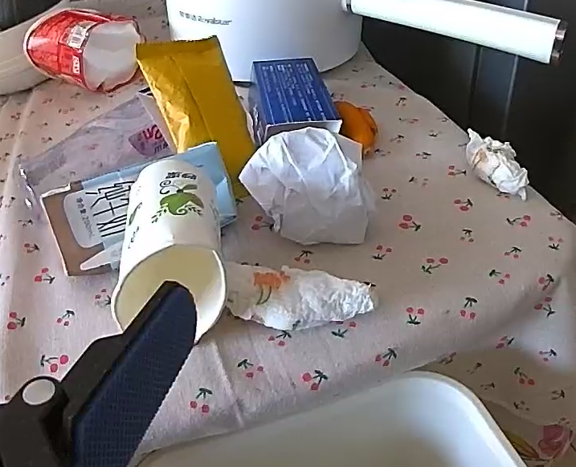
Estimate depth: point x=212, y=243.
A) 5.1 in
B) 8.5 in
B
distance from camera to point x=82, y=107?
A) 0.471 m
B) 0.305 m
A
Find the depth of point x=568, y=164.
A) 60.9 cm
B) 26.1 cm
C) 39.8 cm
A
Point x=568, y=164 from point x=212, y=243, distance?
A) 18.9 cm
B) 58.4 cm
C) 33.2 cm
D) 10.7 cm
B
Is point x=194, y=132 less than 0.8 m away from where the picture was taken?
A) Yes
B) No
A
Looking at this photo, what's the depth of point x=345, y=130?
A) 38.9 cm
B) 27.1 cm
A
